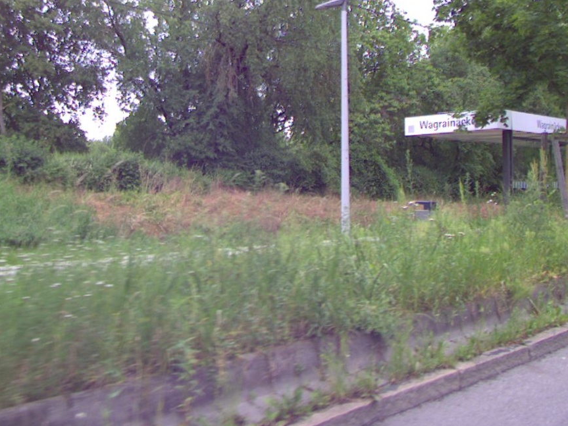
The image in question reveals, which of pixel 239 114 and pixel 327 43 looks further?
pixel 239 114

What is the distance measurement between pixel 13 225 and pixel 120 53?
1178cm

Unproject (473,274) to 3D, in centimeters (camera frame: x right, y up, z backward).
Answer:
(174, -54, -651)

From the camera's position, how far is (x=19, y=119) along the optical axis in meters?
25.9

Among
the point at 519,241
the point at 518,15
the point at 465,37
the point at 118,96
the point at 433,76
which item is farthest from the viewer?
the point at 433,76

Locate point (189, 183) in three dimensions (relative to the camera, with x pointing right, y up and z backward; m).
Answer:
(-3.55, 1.05, -24.22)

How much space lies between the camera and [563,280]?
786cm

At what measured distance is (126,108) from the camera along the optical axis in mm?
30571

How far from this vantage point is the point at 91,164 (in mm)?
23583

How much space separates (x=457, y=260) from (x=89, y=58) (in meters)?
28.0

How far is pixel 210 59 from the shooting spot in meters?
30.1

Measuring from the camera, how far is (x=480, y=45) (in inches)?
485

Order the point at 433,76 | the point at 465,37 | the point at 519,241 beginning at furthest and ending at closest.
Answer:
the point at 433,76 → the point at 465,37 → the point at 519,241

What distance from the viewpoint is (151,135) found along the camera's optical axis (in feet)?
109

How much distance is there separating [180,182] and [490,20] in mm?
14782

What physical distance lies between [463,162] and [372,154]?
9.87 meters

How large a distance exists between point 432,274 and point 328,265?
105cm

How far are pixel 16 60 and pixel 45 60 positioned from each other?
4.64m

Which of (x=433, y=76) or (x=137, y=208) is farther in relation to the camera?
(x=433, y=76)

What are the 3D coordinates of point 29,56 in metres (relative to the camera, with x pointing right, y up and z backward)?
(-10.17, 6.03, -24.73)

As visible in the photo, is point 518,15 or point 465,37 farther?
point 465,37

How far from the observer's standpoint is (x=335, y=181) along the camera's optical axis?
3242 cm

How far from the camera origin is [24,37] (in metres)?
26.2
